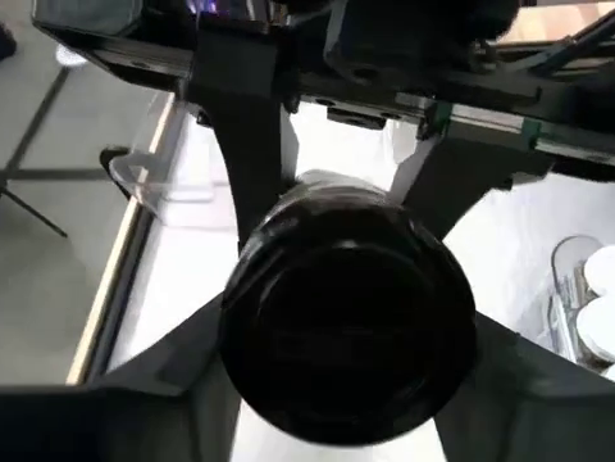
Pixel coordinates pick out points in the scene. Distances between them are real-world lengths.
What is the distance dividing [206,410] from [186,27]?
91 mm

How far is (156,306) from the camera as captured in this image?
0.458 metres

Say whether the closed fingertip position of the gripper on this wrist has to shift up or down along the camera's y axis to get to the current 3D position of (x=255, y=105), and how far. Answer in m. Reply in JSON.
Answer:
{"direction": "up", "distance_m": 0.052}

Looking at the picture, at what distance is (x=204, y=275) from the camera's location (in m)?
0.470

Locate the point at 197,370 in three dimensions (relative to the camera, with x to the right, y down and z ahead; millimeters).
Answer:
(-18, 22, 66)

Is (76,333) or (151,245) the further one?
(76,333)

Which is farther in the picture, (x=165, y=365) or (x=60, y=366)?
(x=60, y=366)

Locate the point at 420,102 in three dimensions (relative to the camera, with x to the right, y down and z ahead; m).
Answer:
(0.028, -0.032, 0.104)

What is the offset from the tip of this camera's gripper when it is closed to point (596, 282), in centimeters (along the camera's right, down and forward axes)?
(20.9, 1.9, 20.4)

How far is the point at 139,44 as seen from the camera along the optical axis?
0.101 meters

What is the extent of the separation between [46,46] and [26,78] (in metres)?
0.255

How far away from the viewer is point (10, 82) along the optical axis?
2.104 meters

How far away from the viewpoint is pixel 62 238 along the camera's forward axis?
1.570 m

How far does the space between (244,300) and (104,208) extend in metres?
1.745

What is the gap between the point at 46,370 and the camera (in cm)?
132.3

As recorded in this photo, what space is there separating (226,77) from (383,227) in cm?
5.9

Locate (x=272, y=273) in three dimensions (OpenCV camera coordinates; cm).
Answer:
(-0.6, 0.8, 7.4)

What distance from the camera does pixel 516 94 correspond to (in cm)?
9.6

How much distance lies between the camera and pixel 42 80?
2.081 m

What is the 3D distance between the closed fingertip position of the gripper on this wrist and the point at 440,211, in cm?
3.9

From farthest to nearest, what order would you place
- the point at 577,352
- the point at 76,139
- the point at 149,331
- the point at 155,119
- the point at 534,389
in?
the point at 76,139, the point at 155,119, the point at 149,331, the point at 577,352, the point at 534,389

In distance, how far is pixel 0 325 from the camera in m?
1.415

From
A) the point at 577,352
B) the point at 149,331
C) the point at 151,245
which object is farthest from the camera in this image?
the point at 151,245

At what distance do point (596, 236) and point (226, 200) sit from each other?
0.415 m

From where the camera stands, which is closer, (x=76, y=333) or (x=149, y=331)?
(x=149, y=331)

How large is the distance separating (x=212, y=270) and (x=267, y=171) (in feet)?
1.230

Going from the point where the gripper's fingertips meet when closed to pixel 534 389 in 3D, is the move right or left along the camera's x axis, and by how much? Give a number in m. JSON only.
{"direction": "right", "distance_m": 0.027}
